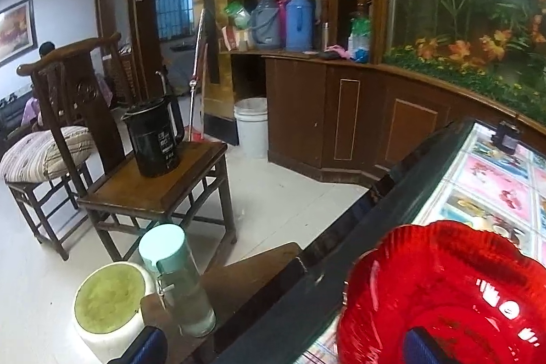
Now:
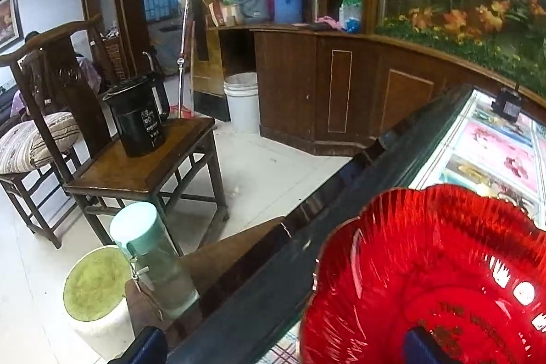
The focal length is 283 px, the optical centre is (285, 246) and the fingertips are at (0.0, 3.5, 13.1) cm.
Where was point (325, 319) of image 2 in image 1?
[351, 327]
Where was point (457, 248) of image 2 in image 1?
[454, 273]
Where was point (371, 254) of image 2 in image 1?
[385, 278]
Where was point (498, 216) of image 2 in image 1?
[489, 246]
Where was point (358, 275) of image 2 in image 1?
[375, 294]
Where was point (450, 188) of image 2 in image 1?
[449, 223]
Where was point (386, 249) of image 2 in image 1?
[396, 275]
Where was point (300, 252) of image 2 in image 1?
[312, 286]
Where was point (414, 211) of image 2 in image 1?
[419, 243]
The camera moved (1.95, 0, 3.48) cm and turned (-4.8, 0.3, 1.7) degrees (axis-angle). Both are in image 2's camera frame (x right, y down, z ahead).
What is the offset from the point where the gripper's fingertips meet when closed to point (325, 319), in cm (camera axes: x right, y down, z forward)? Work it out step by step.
Match in image 1: (351, 327)
Lens distortion: too large to triangulate
Depth: about 12.3 cm
Right of the camera = (x - centre x) * depth / focal length = (325 - 285) * 12.3 / 283 = 1.7 cm
Down from the camera = (y - centre y) * depth / focal length = (319 - 246) * 12.3 / 283 = 3.2 cm
From the fingertips = (right, down, depth) - fingertips = (1.7, 3.2, 12.3) - (0.0, 3.5, 13.1) = (1.7, -0.3, -0.8) cm
Would closing now pinch that exact spot? yes
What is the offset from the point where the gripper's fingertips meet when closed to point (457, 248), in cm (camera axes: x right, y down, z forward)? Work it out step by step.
Match in image 1: (454, 273)
Lens distortion: too large to triangulate
Depth: about 17.6 cm
Right of the camera: about 12.3 cm
Down from the camera: about 0.1 cm
From the fingertips = (right, down, depth) - fingertips = (12.3, 0.1, 17.6) - (0.0, 3.5, 13.1) = (12.3, -3.4, 4.5) cm
Would closing now pinch that exact spot? no
